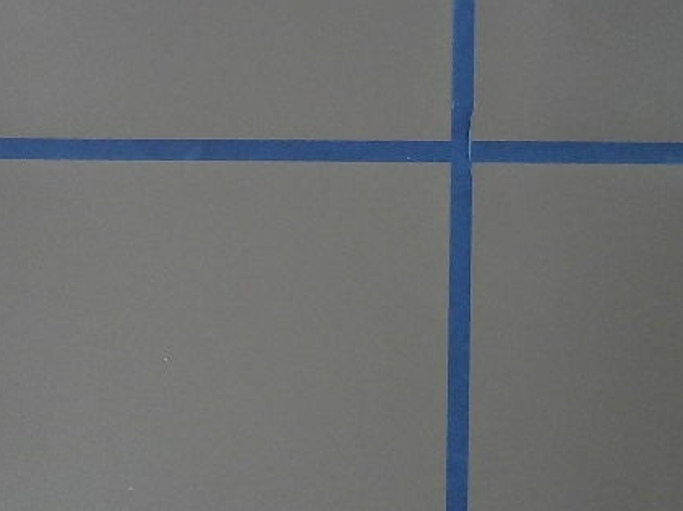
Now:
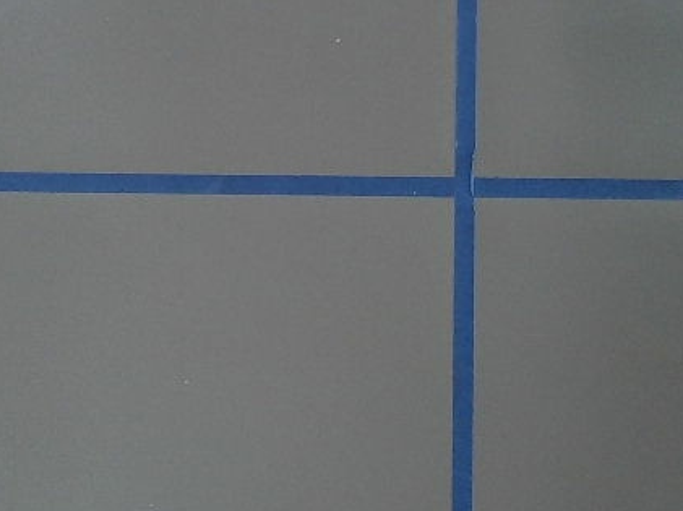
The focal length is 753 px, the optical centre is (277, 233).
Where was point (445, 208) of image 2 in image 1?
[441, 174]
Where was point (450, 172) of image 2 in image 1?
[446, 136]
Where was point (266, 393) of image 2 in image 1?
[251, 371]
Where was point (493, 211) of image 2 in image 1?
[492, 178]
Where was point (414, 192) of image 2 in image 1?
[407, 157]
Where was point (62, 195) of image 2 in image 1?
[31, 162]
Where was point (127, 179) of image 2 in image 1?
[100, 145]
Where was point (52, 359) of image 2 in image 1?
[24, 337]
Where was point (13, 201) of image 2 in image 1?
out of view
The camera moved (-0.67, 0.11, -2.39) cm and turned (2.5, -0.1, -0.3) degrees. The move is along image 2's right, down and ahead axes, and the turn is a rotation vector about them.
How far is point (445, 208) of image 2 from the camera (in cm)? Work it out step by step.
In image 1: (441, 174)
Lens distortion: small
With the camera's turn undone = (441, 174) rotated by (-2.5, 0.1, 0.3) degrees = (442, 208)
Parallax in x = 442 - 445 = -3 px, too small to triangulate
Estimated depth ≈ 37.4 cm
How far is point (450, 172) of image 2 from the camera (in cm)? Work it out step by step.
In image 1: (446, 136)
Lens distortion: small
With the camera's turn undone = (446, 136) rotated by (-2.5, 0.1, 0.3) degrees = (447, 170)
Parallax in x = 447 - 450 = -3 px, too small to triangulate
Estimated depth ≈ 37.4 cm
